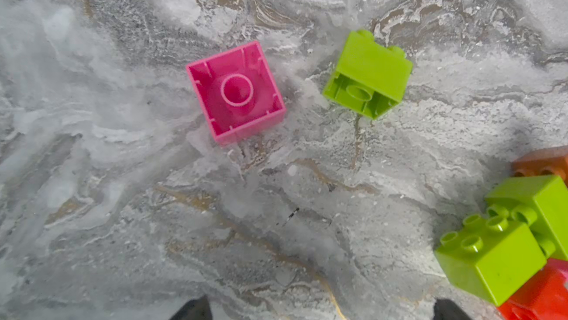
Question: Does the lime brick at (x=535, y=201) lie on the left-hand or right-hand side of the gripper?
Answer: right

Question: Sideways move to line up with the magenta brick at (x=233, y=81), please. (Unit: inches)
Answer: 1.5 to the left

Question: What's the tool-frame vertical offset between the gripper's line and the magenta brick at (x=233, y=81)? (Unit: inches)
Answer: 2.2 up

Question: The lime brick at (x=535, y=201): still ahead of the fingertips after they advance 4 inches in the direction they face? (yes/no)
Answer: no

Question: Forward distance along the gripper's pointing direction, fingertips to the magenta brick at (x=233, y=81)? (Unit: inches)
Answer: 2.4

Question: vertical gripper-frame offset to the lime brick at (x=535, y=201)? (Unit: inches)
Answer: 0.4 up

